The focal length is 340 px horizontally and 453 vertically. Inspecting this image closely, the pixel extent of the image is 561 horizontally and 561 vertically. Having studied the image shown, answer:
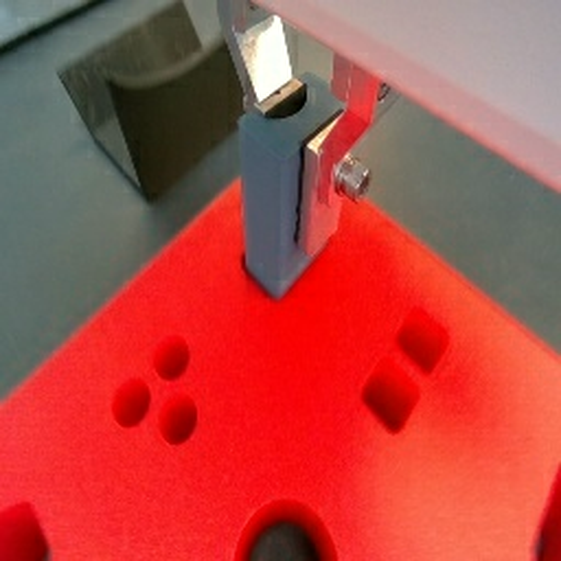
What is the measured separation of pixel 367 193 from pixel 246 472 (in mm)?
177

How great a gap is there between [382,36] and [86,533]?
0.142 m

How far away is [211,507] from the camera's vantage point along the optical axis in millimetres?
120

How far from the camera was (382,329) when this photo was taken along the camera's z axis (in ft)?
0.485

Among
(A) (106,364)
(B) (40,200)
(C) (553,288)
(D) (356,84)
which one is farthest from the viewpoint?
(B) (40,200)

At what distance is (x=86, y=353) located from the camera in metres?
0.146

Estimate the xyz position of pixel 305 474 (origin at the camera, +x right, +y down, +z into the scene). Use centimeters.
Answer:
(1.2, 5.2, 12.4)

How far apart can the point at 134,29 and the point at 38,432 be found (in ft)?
0.827

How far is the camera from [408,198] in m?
0.246

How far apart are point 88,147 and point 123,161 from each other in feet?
0.130

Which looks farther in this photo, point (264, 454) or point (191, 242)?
point (191, 242)

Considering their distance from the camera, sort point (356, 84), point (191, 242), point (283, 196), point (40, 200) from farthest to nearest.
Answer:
point (40, 200) > point (191, 242) > point (283, 196) > point (356, 84)

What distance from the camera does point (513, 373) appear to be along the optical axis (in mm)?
138

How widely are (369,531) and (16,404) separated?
5.54 inches

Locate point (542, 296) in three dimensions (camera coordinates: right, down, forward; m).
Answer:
(0.165, 0.006, 0.209)

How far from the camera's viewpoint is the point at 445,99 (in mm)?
62

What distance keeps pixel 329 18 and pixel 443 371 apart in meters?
0.113

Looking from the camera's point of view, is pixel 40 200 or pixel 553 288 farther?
pixel 40 200

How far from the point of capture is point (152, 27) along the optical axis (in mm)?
289

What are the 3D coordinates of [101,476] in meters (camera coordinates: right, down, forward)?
(-0.063, 0.053, 0.125)

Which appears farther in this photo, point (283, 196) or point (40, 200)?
point (40, 200)

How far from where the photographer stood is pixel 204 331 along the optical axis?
0.149 m

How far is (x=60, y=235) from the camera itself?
0.238 metres
